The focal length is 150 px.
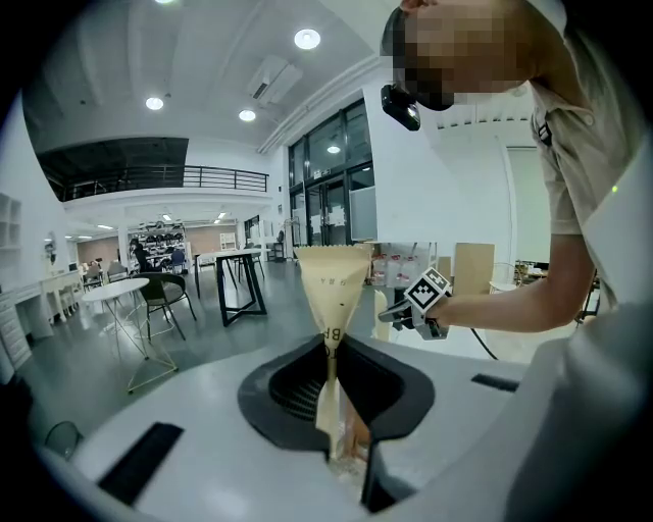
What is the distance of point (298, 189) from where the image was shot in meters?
5.082

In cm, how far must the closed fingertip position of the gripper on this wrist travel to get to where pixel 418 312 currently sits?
30.5

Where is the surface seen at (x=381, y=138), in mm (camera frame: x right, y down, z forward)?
(1081, -2454, 2557)

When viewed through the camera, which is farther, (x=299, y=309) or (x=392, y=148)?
(x=392, y=148)

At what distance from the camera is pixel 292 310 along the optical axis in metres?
1.820

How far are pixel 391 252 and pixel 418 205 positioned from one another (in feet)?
3.207

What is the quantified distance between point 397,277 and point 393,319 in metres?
2.124

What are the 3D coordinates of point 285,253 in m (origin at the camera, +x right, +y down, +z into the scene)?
(-1.604, -0.211, 5.692)

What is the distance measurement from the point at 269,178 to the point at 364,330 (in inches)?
261.38

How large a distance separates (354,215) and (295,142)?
13.020ft

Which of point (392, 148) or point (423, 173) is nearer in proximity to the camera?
point (423, 173)

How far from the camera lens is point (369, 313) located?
5.482 ft

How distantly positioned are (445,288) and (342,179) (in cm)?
416.1

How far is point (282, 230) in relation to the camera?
5.605m

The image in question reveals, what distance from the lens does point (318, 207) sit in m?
4.608

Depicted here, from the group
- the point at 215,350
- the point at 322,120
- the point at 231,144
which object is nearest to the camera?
the point at 215,350

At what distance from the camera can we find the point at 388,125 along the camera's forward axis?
2.392 meters

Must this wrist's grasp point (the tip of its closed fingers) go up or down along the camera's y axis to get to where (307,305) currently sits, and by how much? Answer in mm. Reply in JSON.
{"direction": "down", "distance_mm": 556}

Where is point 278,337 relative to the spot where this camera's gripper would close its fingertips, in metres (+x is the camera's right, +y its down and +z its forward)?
(-0.458, 0.667, 1.164)

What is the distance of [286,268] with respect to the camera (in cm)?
443.2

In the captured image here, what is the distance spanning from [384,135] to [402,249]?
2.336 metres

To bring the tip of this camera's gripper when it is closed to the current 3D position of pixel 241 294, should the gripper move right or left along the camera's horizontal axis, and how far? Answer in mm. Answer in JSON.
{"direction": "left", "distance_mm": 1491}

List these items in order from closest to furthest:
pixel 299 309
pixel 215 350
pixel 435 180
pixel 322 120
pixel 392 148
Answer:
pixel 215 350 < pixel 299 309 < pixel 435 180 < pixel 392 148 < pixel 322 120

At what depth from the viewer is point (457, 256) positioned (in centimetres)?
208.4

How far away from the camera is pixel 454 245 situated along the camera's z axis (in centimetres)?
210.8

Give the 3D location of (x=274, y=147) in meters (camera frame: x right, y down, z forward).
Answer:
(-2.130, -4.529, 5.255)

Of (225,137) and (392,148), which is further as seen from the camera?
(225,137)
